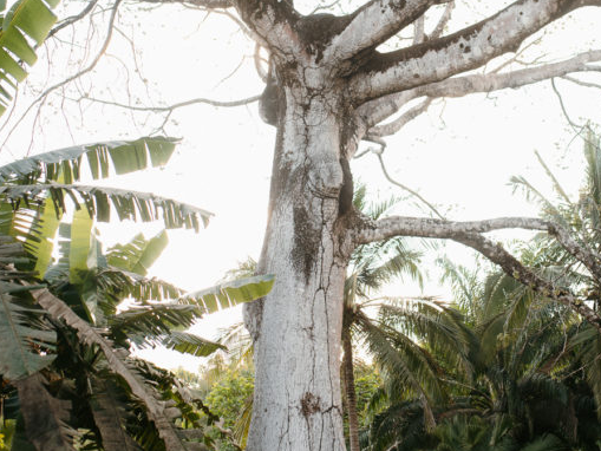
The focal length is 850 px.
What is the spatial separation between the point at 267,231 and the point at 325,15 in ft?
10.7

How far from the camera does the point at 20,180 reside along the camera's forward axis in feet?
24.2

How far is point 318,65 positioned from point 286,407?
4.73m

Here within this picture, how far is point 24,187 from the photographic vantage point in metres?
6.91

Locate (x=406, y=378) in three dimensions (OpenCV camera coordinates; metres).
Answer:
(2.61, 3.74, 20.55)

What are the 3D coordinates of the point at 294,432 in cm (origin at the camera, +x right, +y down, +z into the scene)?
(-6, 254, 1036)

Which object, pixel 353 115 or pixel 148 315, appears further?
pixel 353 115

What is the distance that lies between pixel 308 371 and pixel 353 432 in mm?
9907

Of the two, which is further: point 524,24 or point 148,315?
point 524,24

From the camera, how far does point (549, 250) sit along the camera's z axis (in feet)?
42.9

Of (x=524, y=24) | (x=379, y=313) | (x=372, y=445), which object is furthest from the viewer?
(x=372, y=445)

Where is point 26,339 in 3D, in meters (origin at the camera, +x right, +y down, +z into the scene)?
(-1.65, 0.69, 5.18)

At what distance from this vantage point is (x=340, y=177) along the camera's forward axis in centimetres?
1174

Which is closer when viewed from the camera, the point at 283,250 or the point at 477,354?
the point at 283,250

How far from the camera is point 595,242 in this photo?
454 inches

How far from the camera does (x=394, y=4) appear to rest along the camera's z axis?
436 inches

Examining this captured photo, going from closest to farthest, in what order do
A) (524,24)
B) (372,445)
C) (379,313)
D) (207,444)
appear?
(207,444), (524,24), (379,313), (372,445)

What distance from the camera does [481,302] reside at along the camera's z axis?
2527 centimetres

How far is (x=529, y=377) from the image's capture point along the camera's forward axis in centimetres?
2296

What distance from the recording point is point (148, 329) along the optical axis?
799cm

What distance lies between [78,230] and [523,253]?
43.2 ft

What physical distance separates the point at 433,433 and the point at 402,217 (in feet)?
40.5

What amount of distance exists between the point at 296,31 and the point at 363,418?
68.1 ft
